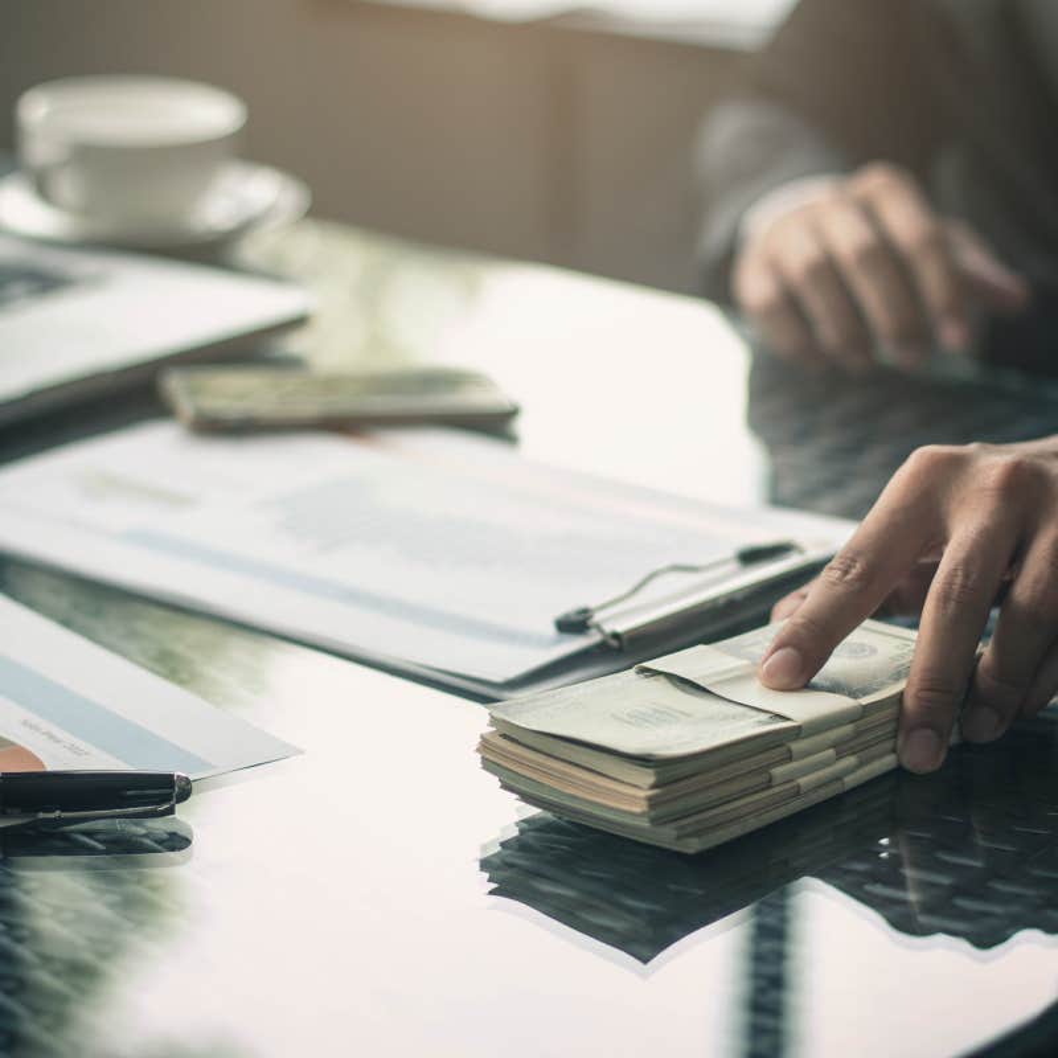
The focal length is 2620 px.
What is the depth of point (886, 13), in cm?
169.7
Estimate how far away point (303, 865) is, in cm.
83.6
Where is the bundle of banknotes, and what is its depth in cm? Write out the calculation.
Pixel: (705, 739)
Opposite edges: (491, 771), (895, 708)
Size in pixels = √((895 - 491)² + (771 - 708)²) = 409 px
Physical size ≈ 13.3 cm
Distance from the camera = focal length × physical size / size in pixels = 2620 × 13.3 / 409 = 85.2 cm
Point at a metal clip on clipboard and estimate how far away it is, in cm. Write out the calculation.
Pixel: (673, 603)
Opposite edges: (557, 630), (800, 545)
Size in pixels = √((800 - 557)² + (630 - 545)²) = 257 px
Physical size ≈ 9.4 cm
Distance from the camera = focal length × physical size / size in pixels = 2620 × 9.4 / 257 = 95.8 cm
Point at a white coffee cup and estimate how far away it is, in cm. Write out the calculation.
Pixel: (126, 144)
Opposite edges: (17, 144), (234, 144)
Size in pixels = 234 - 17 = 217 px
Physical size ≈ 11.6 cm
Distance from the camera = focal length × physical size / size in pixels = 2620 × 11.6 / 217 = 140.1 cm
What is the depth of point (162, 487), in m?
1.091
